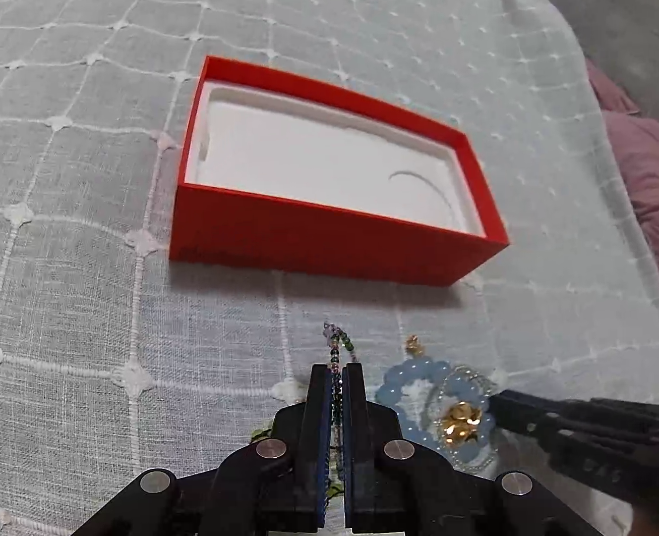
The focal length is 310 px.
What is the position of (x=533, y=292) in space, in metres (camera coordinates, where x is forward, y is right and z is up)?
(0.280, 0.172, -0.021)

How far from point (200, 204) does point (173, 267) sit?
47 mm

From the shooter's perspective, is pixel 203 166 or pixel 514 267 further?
pixel 514 267

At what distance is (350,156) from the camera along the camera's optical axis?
0.668 ft

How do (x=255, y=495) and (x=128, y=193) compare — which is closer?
(x=255, y=495)

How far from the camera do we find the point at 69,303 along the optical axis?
0.135 meters

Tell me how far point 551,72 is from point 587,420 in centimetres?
66.6

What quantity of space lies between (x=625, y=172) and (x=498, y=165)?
487 millimetres

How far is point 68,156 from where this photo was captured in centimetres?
16.5

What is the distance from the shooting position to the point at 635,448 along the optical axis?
0.103 m

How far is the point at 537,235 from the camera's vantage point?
0.332 metres

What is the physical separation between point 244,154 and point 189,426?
0.127 m

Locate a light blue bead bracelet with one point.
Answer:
(418, 388)

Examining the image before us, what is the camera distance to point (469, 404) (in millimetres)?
194

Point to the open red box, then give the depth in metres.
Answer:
(332, 236), 0.170 metres

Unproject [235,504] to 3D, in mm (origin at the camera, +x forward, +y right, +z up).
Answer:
(61, -19, -47)

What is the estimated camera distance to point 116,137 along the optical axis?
0.606ft

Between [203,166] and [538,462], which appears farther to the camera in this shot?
[538,462]

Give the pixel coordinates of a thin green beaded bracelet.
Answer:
(340, 345)

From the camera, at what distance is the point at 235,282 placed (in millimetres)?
180
